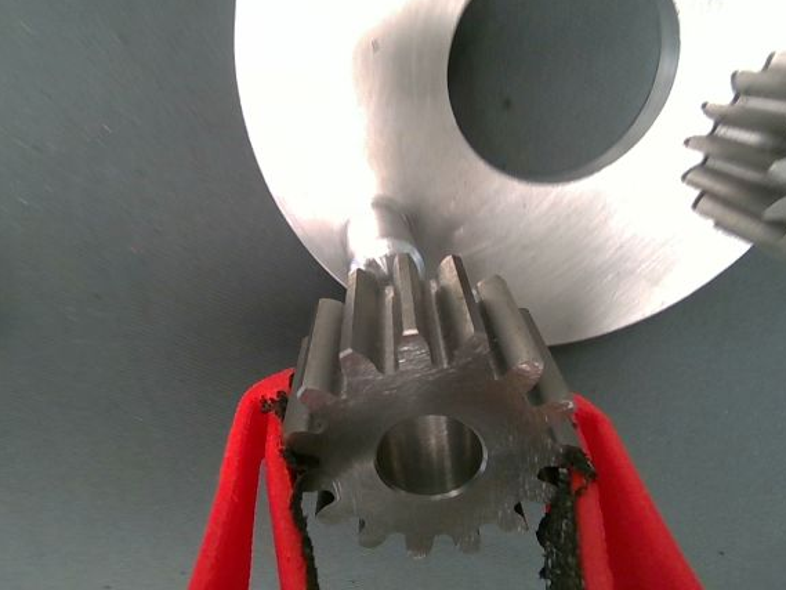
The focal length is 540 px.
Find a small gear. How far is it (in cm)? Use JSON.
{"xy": [430, 406], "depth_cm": 7.4}
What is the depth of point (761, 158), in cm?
11.1
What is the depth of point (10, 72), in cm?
11.6
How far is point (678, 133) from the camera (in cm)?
12.5
